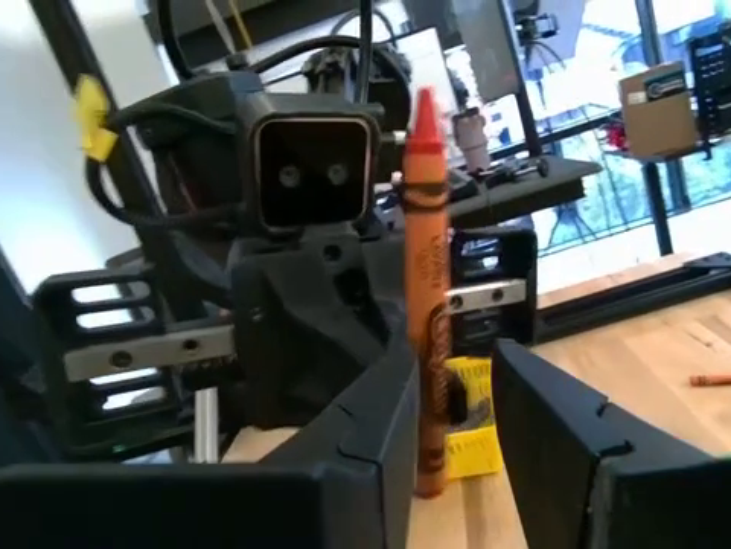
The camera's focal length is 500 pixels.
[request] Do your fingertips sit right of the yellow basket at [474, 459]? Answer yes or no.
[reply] no
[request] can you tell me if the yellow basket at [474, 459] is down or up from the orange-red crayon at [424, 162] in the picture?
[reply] down
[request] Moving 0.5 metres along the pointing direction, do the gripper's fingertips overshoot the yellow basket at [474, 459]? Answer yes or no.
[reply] yes
